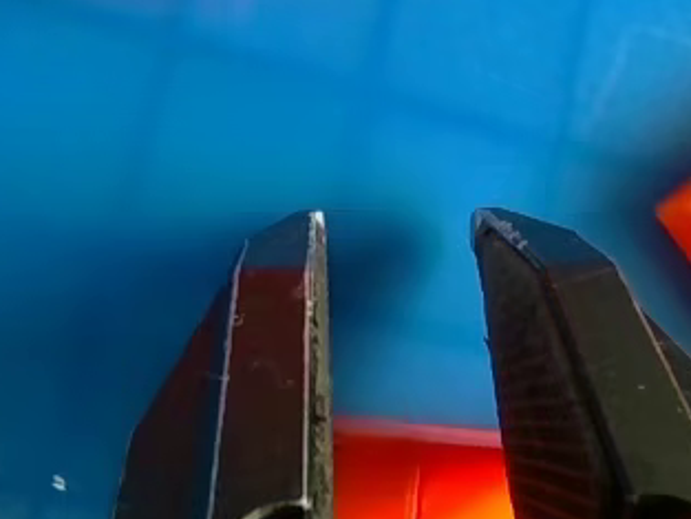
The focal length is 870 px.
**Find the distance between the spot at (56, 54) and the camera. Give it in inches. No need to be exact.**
4 inches

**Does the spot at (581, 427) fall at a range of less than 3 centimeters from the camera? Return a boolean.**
false

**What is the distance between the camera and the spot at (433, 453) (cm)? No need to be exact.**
10 centimeters

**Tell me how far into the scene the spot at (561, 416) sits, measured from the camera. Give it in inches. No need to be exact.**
3 inches

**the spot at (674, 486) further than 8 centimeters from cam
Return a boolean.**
false

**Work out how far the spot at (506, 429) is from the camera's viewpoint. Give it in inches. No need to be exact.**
3 inches

